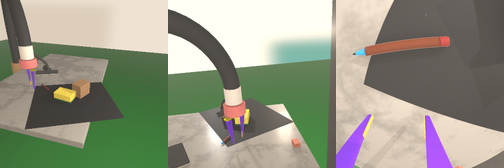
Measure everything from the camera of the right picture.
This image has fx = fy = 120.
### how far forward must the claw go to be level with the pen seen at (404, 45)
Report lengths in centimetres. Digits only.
1.0

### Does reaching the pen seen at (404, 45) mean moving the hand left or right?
right

